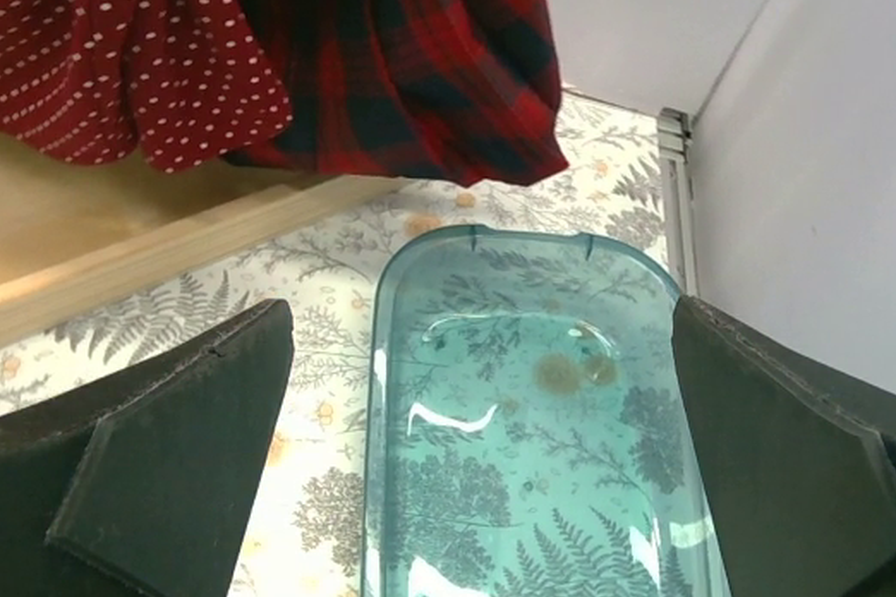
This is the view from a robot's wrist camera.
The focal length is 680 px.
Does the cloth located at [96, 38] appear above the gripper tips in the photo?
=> yes
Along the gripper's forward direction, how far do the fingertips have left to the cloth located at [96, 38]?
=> 18.2 cm
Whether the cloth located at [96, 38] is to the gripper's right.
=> no
